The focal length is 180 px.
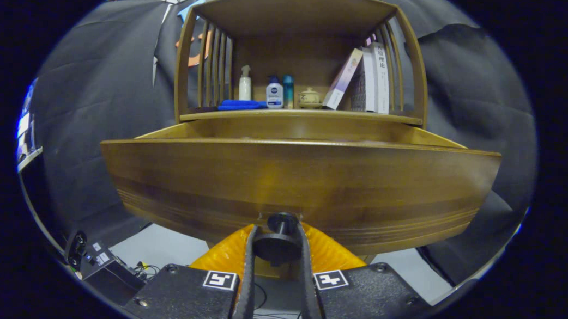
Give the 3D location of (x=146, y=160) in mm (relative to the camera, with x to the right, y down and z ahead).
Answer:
(-142, 2, 140)

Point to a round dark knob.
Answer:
(281, 231)

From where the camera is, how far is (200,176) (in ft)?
0.449

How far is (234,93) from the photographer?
0.615 metres

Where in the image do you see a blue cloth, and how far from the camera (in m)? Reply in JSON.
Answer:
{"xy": [241, 105], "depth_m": 0.495}

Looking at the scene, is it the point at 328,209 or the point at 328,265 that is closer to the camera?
the point at 328,265

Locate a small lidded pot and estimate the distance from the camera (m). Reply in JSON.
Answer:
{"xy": [309, 97], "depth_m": 0.532}

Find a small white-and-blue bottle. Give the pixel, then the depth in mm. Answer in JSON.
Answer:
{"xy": [275, 92], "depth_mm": 564}

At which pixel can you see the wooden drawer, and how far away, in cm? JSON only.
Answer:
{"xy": [302, 187], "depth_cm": 12.9}

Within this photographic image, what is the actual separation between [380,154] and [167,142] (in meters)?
0.174

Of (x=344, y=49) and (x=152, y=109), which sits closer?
(x=344, y=49)

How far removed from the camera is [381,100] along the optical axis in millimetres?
424

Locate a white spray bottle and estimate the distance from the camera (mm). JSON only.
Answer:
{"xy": [245, 84], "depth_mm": 564}

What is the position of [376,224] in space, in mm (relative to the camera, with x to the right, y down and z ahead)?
(86, 69, 136)

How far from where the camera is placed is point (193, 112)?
0.377 metres

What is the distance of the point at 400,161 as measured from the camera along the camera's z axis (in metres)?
0.113

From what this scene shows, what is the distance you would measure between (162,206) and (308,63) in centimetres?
66.0

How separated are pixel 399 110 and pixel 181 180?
493mm

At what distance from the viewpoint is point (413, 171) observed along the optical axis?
11.5 cm

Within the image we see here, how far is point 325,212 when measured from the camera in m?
0.135

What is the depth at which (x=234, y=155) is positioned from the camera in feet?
0.414

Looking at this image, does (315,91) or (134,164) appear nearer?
(134,164)

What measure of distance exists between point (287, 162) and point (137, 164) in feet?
0.551
